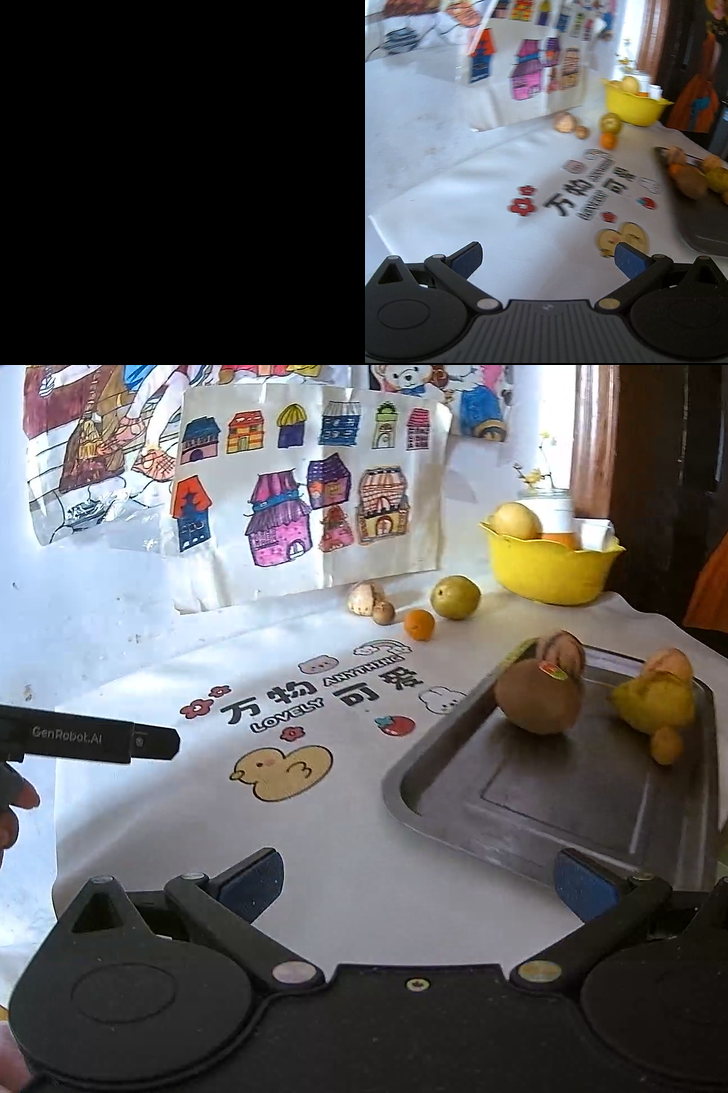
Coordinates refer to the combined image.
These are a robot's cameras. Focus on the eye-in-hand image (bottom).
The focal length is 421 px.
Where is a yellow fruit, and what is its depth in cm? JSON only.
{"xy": [656, 703], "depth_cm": 27.6}
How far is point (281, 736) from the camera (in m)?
0.303
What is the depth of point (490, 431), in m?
0.484
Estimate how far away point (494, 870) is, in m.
0.214
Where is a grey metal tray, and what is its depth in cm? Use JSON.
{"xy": [688, 813], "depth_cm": 23.3}
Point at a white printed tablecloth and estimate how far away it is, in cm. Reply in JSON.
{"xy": [278, 706], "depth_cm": 33.5}
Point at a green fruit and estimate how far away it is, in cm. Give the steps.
Position in the image: (455, 597)
Endpoints: (433, 587), (476, 608)
Span in pixels = sqrt((476 - 433)^2 + (608 - 587)^2) = 48 px
True span: about 5.5 cm
Depth = focal length * true span / span in pixels = 421 * 5.5 / 48 = 48.2 cm
